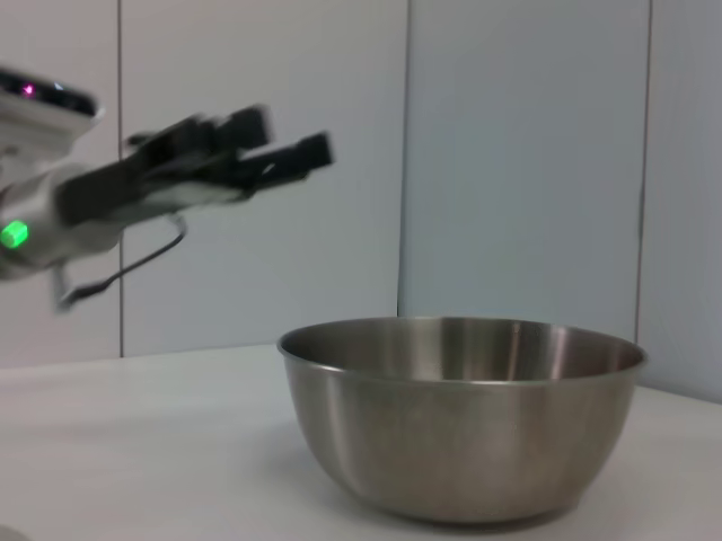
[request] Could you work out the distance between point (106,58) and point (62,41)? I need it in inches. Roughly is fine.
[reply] Roughly 2 inches
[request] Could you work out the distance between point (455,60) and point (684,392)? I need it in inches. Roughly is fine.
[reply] Roughly 20 inches
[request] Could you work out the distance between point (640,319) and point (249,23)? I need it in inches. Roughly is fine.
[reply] Roughly 23 inches
